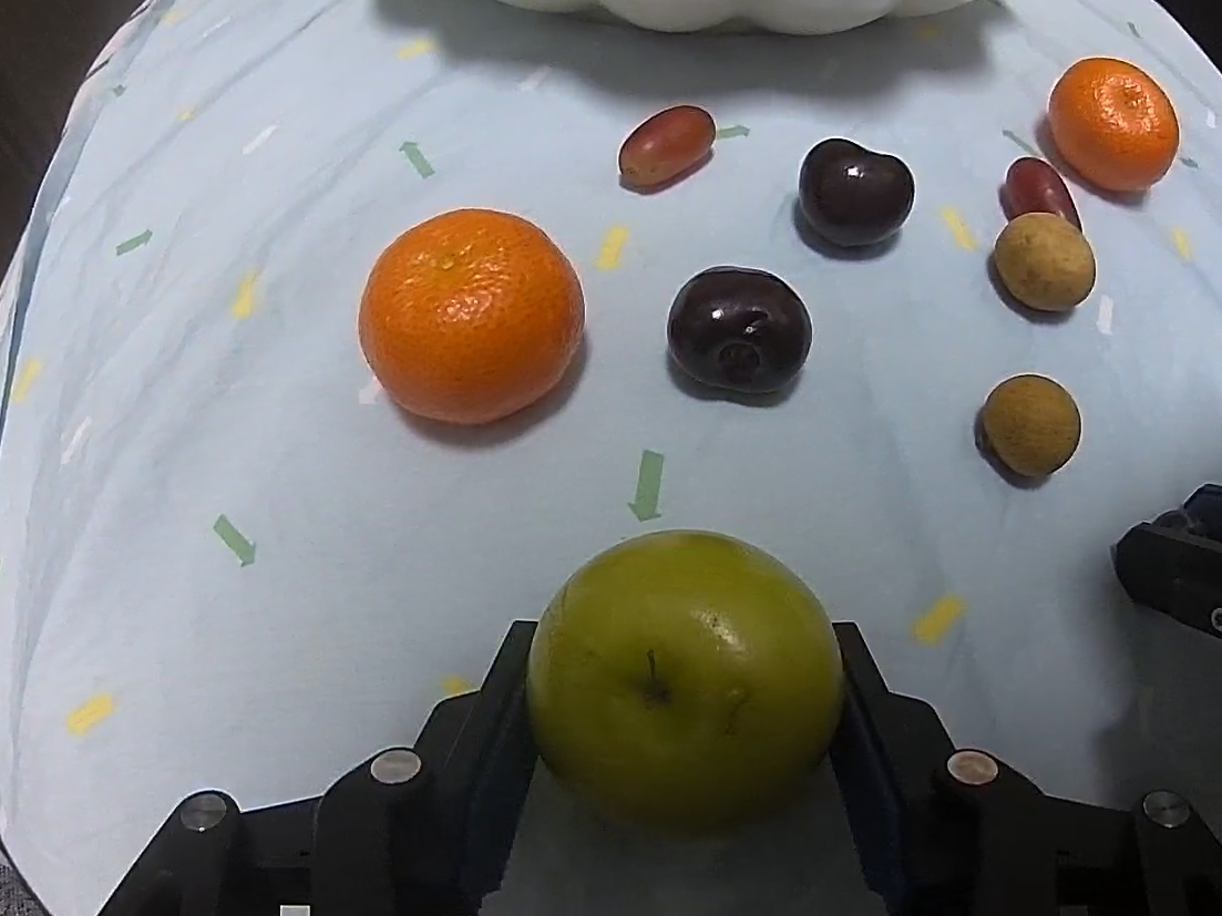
[INFO] the green apple located at (687, 671) span across (millimeters): 46
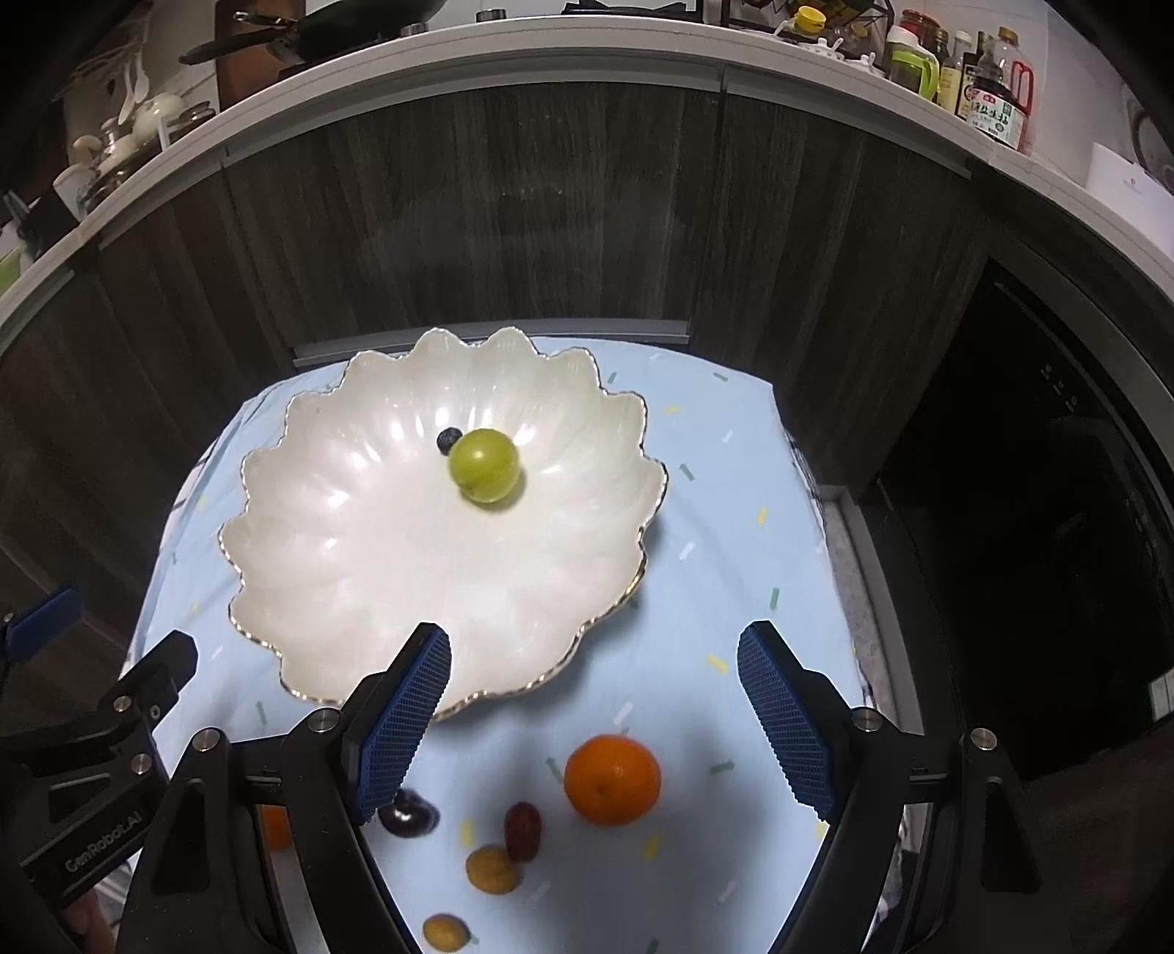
[INFO] the green grape located at (483, 461) span across (millimeters): 45
